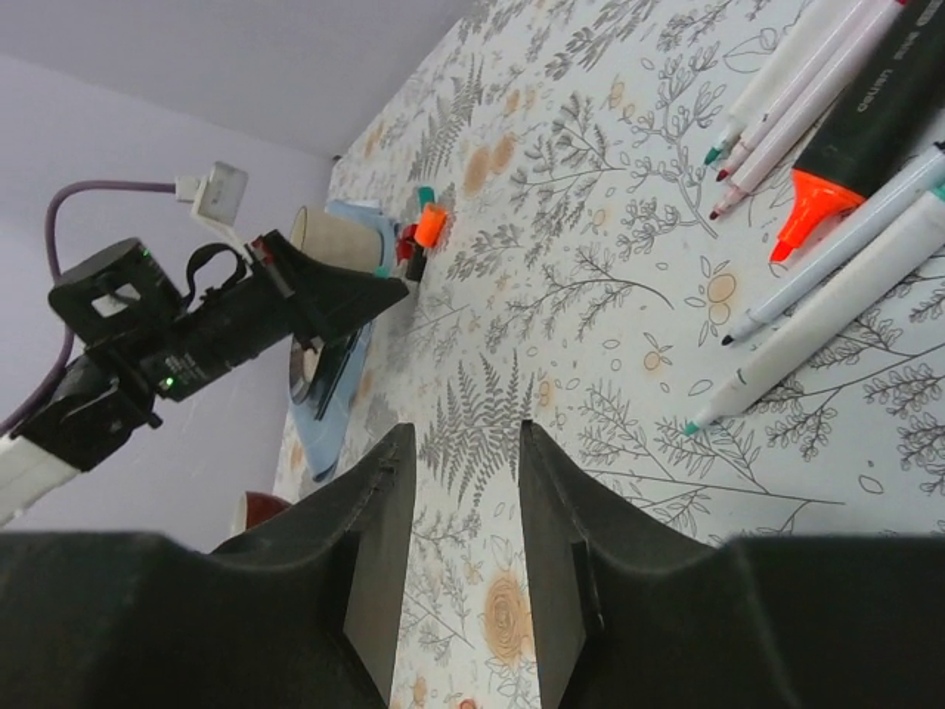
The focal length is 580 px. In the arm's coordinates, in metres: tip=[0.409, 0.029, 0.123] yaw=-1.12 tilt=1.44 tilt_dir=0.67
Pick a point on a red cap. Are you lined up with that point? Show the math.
Red cap: at (818, 200)
Going straight down, the gripper lands at: (745, 483)
Error right in the image ≈ 0.057 m
Error up in the image ≈ 0.074 m
Image right, in the arm's axes = (cos(yaw), sin(yaw)) = (cos(-1.12), sin(-1.12)) = (0.436, -0.900)
Image up, in the arm's axes = (-sin(yaw), cos(yaw)) = (0.900, 0.436)
Move = error right * image right + error up * image up = 0.057 * (0.436, -0.900) + 0.074 * (0.900, 0.436) = (0.091, -0.019) m
Goal = tip + move = (0.409, 0.029) + (0.091, -0.019) = (0.500, 0.010) m
Distance to move = sqrt(0.091^2 + (-0.019)^2) = 0.093 m
Lined up (within 0.02 m)? 0.093 >= 0.02, so no
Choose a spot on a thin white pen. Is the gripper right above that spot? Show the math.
Thin white pen: at (848, 59)
Going straight down, the gripper lands at: (745, 483)
Error right in the image ≈ 0.076 m
Error up in the image ≈ 0.118 m
Image right, in the arm's axes = (cos(yaw), sin(yaw)) = (cos(-1.12), sin(-1.12)) = (0.436, -0.900)
Image up, in the arm's axes = (-sin(yaw), cos(yaw)) = (0.900, 0.436)
Move = error right * image right + error up * image up = 0.076 * (0.436, -0.900) + 0.118 * (0.900, 0.436) = (0.139, -0.017) m
Goal = tip + move = (0.409, 0.029) + (0.139, -0.017) = (0.548, 0.012) m
Distance to move = sqrt(0.139^2 + (-0.017)^2) = 0.140 m
Lined up (within 0.02 m)? 0.140 >= 0.02, so no
